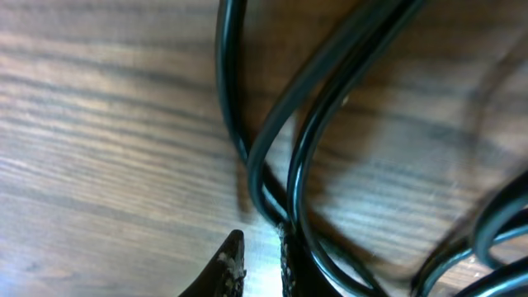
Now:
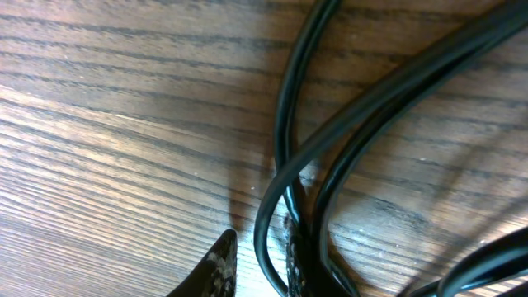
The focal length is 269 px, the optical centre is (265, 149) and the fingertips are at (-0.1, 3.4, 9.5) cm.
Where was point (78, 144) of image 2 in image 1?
[66, 92]
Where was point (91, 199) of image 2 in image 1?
[94, 157]
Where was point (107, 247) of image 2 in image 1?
[121, 210]
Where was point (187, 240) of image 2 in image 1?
[203, 197]
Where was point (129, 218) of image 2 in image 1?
[137, 176]
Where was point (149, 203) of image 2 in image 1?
[155, 156]
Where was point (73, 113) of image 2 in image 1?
[51, 51]
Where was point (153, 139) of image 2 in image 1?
[145, 73]
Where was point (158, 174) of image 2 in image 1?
[159, 118]
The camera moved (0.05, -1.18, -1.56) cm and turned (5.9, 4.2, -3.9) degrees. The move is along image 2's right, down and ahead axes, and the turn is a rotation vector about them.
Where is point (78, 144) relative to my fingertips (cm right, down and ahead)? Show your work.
Match in image 1: (66, 92)
Lens distortion: small
With the camera's turn undone = (66, 92) rotated by (-5.9, -4.2, 3.9) degrees = (42, 103)
Parallax in y = 103 - 144 = -41 px
Pixels from centre = 103 - 149 = -46 px
Depth = (focal length * move down - pixels from centre * move ahead) / parallax = (269 * (-1.18) - (-46) * (-1.56)) / (-41) = (-317.42 - 71.76) / (-41) = -389.18 / (-41) = 9.5 cm
Right of the camera = (x - centre x) * depth / focal length = (78 - 265) * 9.5 / 269 = -6.6 cm
Down from the camera = (y - centre y) * depth / focal length = (144 - 149) * 9.5 / 269 = -0.2 cm
Offset = (right, down, depth) - fingertips = (-6.6, -0.2, 9.5) - (-0.1, 3.4, 9.5) = (-6.5, -3.6, 0.0) cm
Is that point where the fingertips would close? no
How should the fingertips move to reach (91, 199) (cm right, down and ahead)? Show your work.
Match in image 1: (94, 157)
Lens distortion: small
With the camera's turn undone = (94, 157) rotated by (-5.9, -4.2, 3.9) degrees = (63, 173)
Parallax in x = 63 - 91 = -28 px
Pixels from centre = 63 - 265 = -202 px
Depth = (focal length * move right - pixels from centre * move ahead) / parallax = (269 * 0.05 - (-202) * (-1.56)) / (-28) = (13.45 - 315.12) / (-28) = -301.67 / (-28) = 10.8 cm
Right of the camera = (x - centre x) * depth / focal length = (91 - 265) * 10.8 / 269 = -7.0 cm
Down from the camera = (y - centre y) * depth / focal length = (199 - 149) * 10.8 / 269 = 2.0 cm
Offset = (right, down, depth) - fingertips = (-7.0, 2.0, 10.8) - (-0.1, 3.4, 9.5) = (-6.9, -1.4, 1.3) cm
Is that point where the fingertips would close? no
